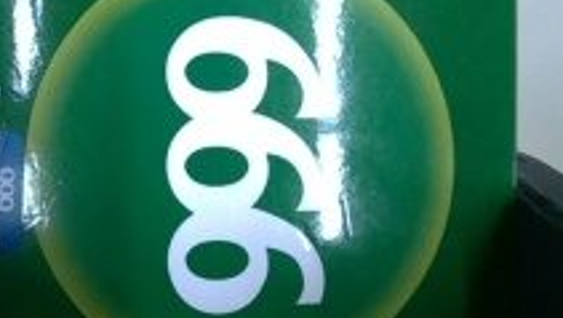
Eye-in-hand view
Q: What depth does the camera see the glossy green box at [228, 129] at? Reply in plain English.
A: The distance between the camera and the glossy green box at [228, 129] comes out to 7.7 centimeters.
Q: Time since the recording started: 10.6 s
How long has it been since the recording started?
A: 10.6 s
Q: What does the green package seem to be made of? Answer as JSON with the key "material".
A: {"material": "glossy printed cardboard"}
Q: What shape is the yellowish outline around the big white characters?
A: a circle
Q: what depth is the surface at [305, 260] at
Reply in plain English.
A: Along the camera's viewing axis, the surface at [305, 260] is 8.0 centimeters out.
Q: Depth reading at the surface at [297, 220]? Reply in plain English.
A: The surface at [297, 220] appears at a camera distance of 8.0 centimeters.
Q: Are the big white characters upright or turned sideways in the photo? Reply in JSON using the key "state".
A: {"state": "turned sideways"}
